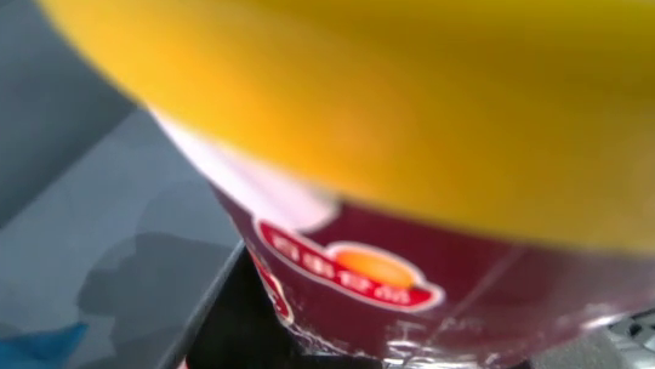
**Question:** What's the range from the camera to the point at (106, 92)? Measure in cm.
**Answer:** The depth is 32.2 cm.

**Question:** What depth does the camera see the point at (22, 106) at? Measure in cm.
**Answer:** 29.9 cm, roughly.

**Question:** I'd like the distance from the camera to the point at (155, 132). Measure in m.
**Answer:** That's 0.311 m.

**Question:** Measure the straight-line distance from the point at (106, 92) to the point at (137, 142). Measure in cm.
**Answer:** roughly 5.7 cm

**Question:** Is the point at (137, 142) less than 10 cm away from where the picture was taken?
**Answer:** no

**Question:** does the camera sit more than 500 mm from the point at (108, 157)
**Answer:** no

